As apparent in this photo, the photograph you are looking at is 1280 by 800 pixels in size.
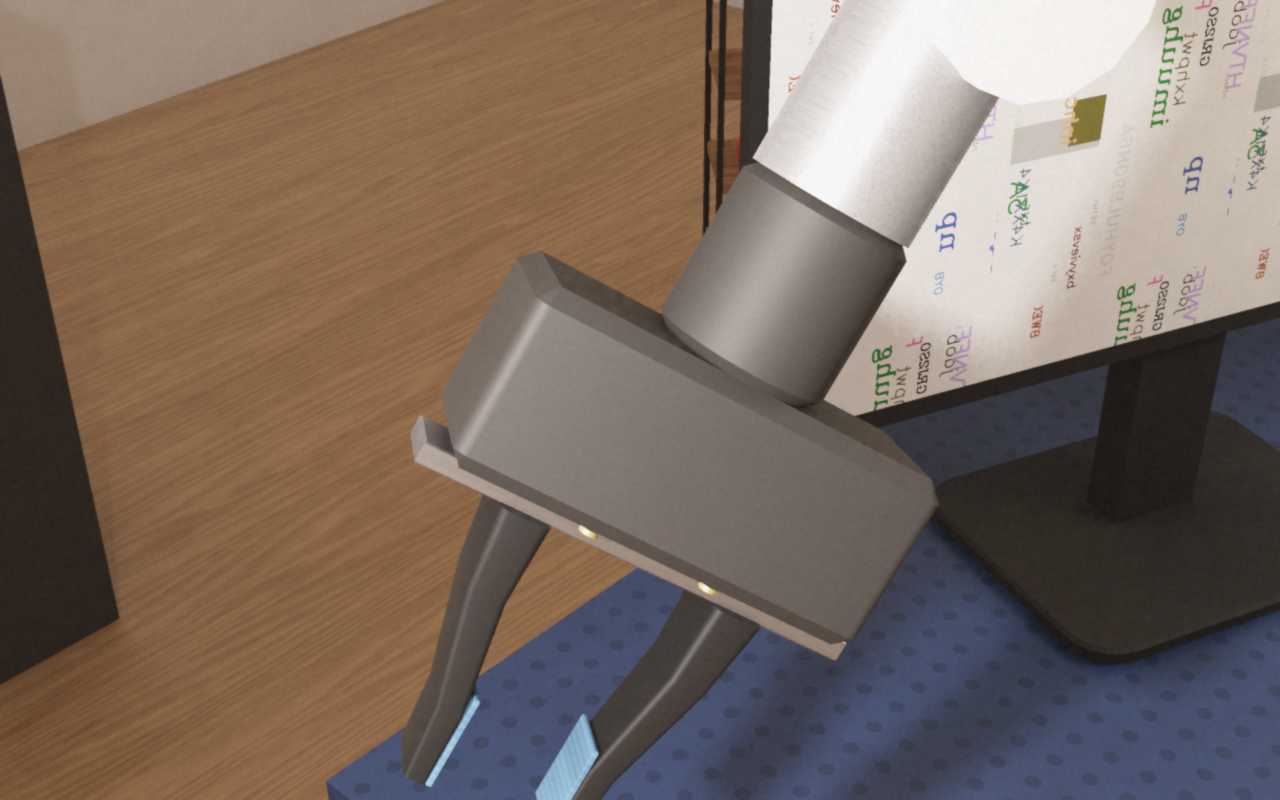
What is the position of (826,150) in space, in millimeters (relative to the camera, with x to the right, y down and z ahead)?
(43, -57, 386)

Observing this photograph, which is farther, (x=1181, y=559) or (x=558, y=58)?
(x=558, y=58)

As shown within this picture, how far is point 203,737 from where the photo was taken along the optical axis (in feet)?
7.10

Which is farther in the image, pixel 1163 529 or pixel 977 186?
pixel 1163 529

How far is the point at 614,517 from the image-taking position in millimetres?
397

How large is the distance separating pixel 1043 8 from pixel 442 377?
2.58m

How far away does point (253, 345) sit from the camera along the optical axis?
3011 millimetres

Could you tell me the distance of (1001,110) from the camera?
29.54 inches

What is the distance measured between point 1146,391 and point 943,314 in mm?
169

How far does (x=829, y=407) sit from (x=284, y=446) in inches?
93.84

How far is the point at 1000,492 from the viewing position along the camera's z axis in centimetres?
97.1

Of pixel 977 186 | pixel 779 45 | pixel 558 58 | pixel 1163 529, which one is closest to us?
pixel 779 45

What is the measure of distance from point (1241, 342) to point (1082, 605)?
338 mm

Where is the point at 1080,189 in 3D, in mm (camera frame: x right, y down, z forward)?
(208, -99, 794)

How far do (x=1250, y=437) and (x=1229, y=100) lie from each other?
0.28 m

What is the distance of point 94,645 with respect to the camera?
2.32m

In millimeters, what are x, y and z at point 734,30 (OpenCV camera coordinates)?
(245, -959, 4375)

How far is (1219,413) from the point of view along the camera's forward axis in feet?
3.42

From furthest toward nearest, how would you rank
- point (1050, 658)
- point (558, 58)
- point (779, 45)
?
point (558, 58)
point (1050, 658)
point (779, 45)

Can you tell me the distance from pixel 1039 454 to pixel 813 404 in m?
0.63

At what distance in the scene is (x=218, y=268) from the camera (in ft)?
10.71

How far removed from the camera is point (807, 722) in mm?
825
